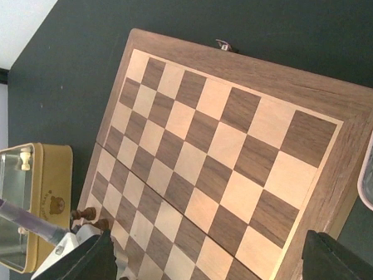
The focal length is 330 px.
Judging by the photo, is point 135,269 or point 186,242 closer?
point 186,242

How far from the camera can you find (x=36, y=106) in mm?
639

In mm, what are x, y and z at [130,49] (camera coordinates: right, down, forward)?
(-63, -103, 374)

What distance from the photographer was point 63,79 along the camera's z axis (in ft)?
1.838

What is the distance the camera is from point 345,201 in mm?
193

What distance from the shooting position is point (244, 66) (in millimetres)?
255

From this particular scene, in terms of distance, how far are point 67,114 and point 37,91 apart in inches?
6.31

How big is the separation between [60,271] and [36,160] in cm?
43.4

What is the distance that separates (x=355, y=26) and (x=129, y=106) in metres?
0.234

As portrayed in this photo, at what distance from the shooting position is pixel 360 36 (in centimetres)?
21.6

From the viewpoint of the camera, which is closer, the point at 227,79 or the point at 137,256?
the point at 227,79

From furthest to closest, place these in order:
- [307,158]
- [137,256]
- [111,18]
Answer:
[111,18], [137,256], [307,158]

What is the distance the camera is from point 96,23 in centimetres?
49.6

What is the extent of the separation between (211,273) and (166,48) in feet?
0.700

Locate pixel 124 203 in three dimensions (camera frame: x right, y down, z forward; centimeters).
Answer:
(-6.6, 6.7, 35.0)

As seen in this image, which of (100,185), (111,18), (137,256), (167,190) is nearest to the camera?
(167,190)

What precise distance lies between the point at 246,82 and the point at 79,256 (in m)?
0.203

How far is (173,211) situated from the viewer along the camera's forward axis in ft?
0.963

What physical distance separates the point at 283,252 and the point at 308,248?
0.443 ft

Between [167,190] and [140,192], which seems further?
[140,192]

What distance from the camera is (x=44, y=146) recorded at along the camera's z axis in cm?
47.5

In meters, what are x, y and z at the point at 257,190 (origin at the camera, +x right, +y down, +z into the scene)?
(0.051, 0.037, 0.234)

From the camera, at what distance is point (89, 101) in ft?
1.586
